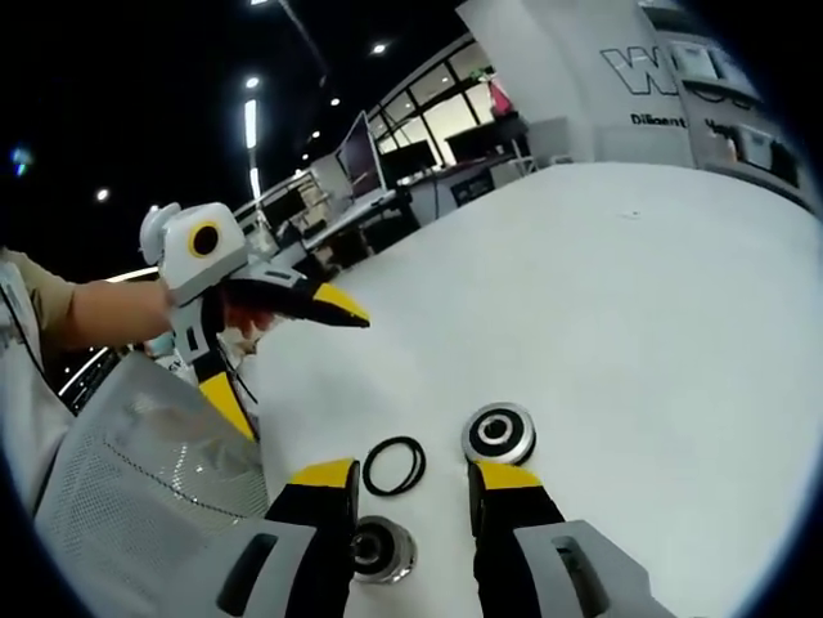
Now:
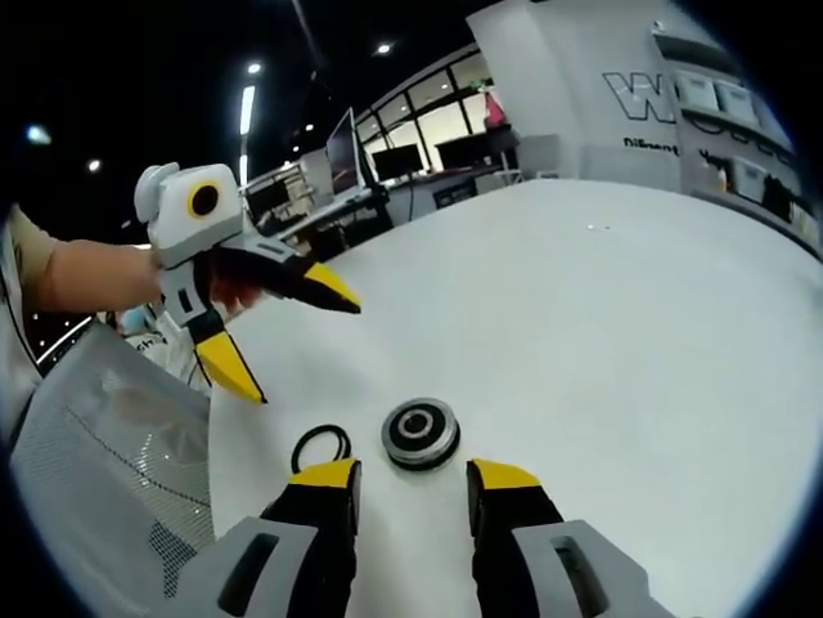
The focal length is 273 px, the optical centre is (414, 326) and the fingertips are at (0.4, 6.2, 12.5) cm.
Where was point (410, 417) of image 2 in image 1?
[489, 423]
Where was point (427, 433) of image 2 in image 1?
[505, 438]
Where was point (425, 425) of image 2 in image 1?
[501, 431]
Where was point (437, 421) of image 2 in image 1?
[516, 426]
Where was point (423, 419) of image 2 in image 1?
[502, 424]
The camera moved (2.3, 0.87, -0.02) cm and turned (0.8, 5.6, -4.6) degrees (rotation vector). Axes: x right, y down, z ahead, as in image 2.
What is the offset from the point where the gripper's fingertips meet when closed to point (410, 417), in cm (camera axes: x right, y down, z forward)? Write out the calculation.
Same point in image 1: (489, 423)
Lens distortion: too large to triangulate
Depth by eye ~ 14.4 cm
Right of the camera ~ -0.2 cm
Down from the camera ~ 5.0 cm
Offset = (right, down, depth) - fingertips = (-0.2, 5.0, 14.4) - (0.4, 6.2, 12.5) = (-0.6, -1.2, 1.9) cm
Is that point where the fingertips would close? no
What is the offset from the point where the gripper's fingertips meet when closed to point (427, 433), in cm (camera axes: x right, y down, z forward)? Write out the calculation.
Same point in image 1: (505, 438)
Lens distortion: too large to triangulate
Depth by eye ~ 13.3 cm
Right of the camera ~ 0.7 cm
Down from the camera ~ 5.5 cm
Offset = (right, down, depth) - fingertips = (0.7, 5.5, 13.3) - (0.4, 6.2, 12.5) = (0.3, -0.7, 0.8) cm
Is that point where the fingertips would close? maybe
